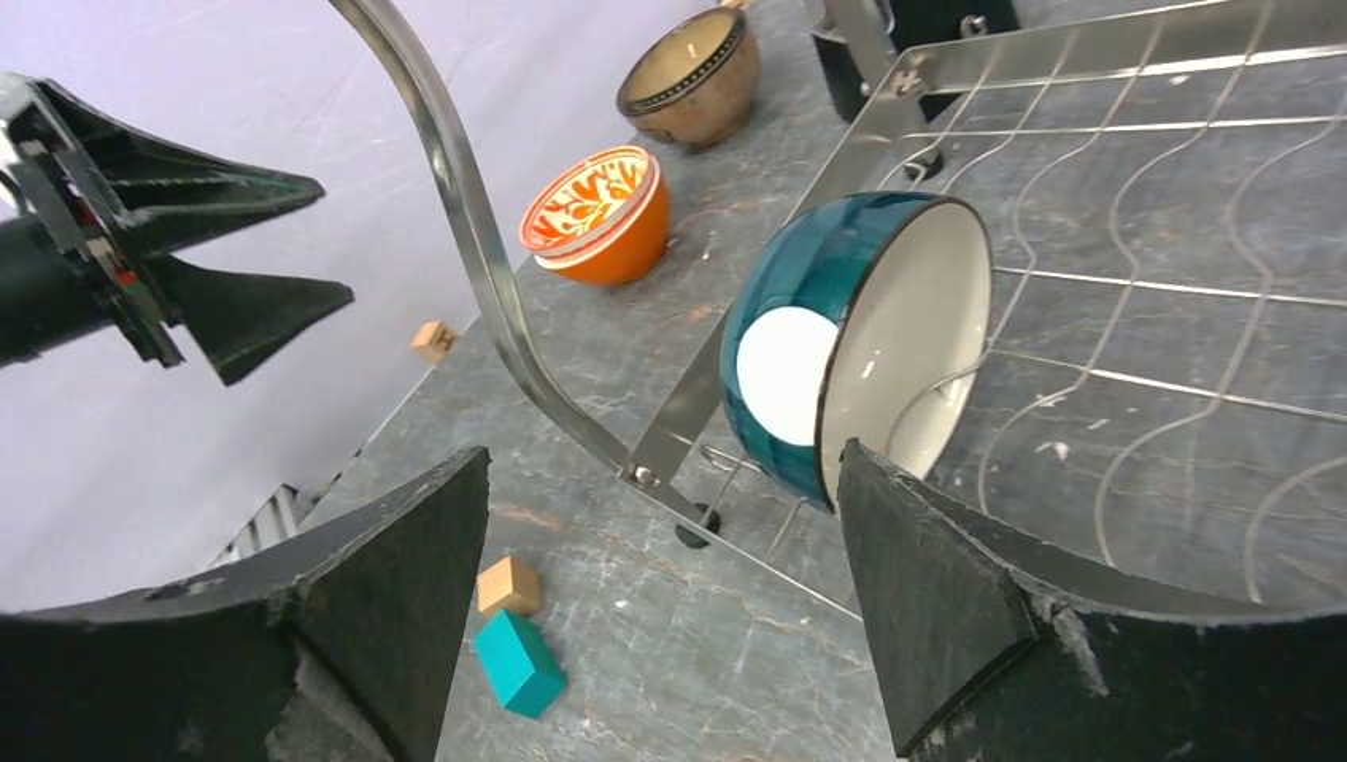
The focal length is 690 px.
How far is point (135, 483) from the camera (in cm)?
60.9
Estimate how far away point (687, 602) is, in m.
0.338
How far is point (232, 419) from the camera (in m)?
0.637
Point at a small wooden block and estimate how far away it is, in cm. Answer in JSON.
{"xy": [507, 583], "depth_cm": 38.1}
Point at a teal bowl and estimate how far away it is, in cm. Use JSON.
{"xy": [863, 305], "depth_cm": 19.8}
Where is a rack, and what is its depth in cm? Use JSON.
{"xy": [1125, 138], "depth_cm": 35.2}
